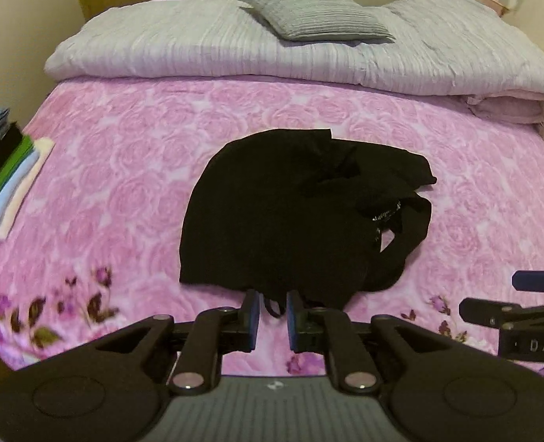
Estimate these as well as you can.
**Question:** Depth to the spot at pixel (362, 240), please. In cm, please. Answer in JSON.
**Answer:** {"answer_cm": 52.5}

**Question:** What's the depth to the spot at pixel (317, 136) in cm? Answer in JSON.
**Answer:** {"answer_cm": 63.8}

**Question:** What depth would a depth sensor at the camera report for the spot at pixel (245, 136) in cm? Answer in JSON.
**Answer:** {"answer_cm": 67.9}

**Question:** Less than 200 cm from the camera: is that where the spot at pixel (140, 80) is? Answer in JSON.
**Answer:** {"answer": true}

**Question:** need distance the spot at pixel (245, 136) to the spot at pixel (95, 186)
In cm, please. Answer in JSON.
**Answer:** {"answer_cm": 37.4}

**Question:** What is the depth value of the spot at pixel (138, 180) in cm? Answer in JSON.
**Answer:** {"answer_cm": 60.1}

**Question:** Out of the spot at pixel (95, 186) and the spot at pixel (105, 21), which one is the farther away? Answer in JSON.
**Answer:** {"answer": "spot at pixel (105, 21)"}

